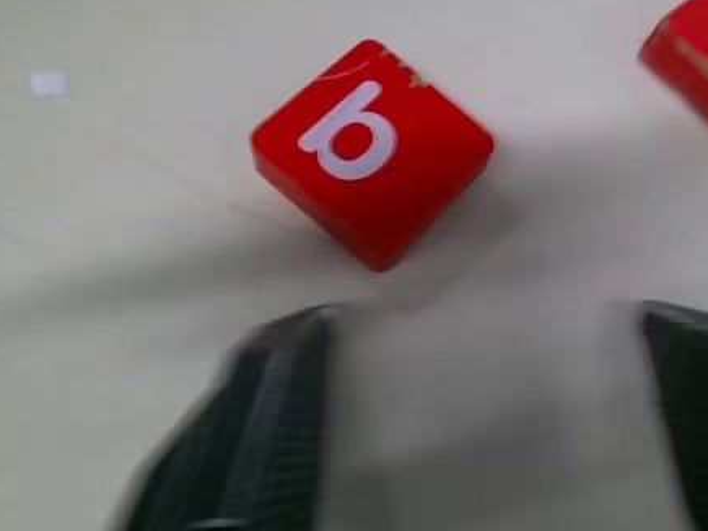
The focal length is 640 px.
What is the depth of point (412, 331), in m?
0.111
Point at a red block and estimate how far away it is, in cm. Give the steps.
Pixel: (371, 150)
Endpoints: (304, 90), (439, 212)
Size in pixels = √((439 − 304)² + (212 − 90)²) = 182 px
True size ≈ 3.1 cm
Depth = focal length × true size ÷ size in pixels = 640 × 3.1 ÷ 182 = 10.9 cm
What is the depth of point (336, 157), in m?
0.106
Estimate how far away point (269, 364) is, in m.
0.077
